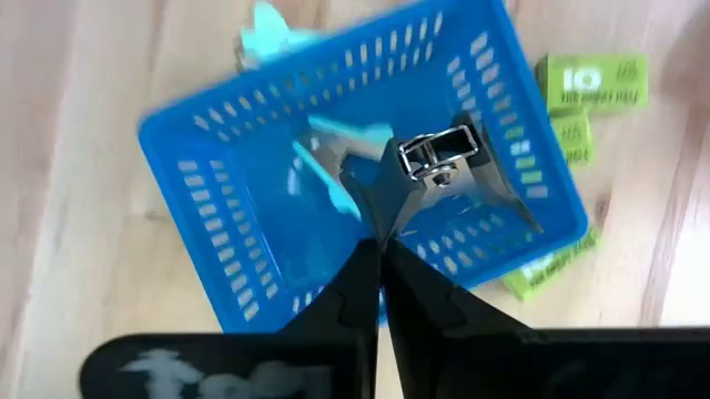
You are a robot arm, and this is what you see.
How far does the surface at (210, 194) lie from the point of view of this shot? 16 centimetres
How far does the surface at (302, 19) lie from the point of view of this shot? 19 centimetres
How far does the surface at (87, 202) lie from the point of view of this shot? 20 centimetres
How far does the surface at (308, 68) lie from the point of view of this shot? 15 centimetres
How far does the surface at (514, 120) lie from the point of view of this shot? 16 centimetres
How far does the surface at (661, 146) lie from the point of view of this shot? 20 centimetres
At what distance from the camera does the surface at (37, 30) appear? 19 centimetres
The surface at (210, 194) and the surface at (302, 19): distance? 11 centimetres
